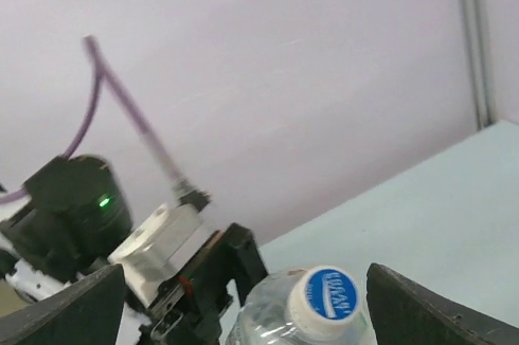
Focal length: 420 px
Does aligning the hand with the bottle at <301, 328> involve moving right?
yes

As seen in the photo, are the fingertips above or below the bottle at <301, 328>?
above

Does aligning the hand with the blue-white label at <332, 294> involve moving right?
yes

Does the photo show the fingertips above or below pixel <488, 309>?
above

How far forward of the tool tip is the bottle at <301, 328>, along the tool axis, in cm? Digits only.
0.8

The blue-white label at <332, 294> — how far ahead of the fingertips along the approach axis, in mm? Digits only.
17

